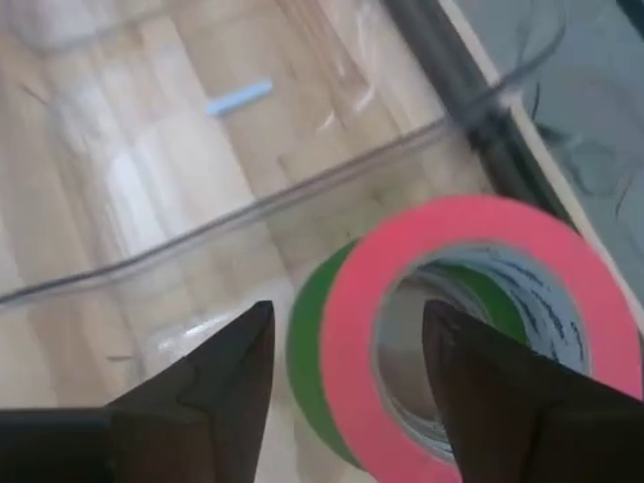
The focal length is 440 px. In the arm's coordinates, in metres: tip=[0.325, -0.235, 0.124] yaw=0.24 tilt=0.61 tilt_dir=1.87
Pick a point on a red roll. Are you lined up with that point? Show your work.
Red roll: at (489, 226)
Going straight down, the gripper lands at: (345, 331)
Error right in the image ≈ 0.059 m
Error up in the image ≈ 0.042 m
Image right, in the arm's axes = (cos(yaw), sin(yaw)) = (cos(0.24), sin(0.24)) = (0.971, 0.238)
Image up, in the arm's axes = (-sin(yaw), cos(yaw)) = (-0.238, 0.971)
Move = error right · image right + error up · image up = 0.059 · (0.971, 0.238) + 0.042 · (-0.238, 0.971) = (0.047, 0.055) m
Goal = tip + move = (0.325, -0.235) + (0.047, 0.055) = (0.372, -0.180) m
Length of the move = √(0.047² + 0.055²) = 0.072 m
Lined up (within 0.02 m)? 0.072 ≥ 0.02, so no
